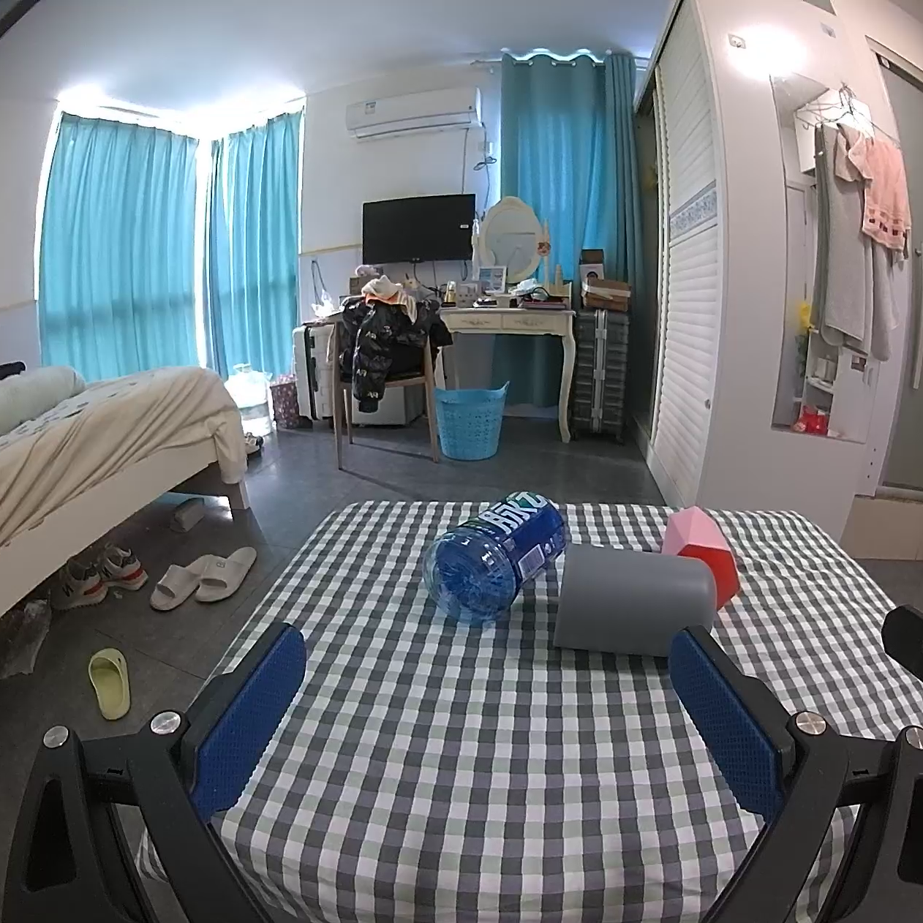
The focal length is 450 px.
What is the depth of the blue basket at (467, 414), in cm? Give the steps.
Real span ≈ 30.3 cm
Opposite edges: (437, 426), (501, 421)
Span in the image = √((501 − 437)² + (426 − 421)²) = 64 px
Depth = focal length × real span ÷ span in the image = 450 × 30.3 ÷ 64 = 213.0 cm
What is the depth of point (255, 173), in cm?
244.2
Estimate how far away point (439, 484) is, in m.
1.897
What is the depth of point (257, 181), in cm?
246.9
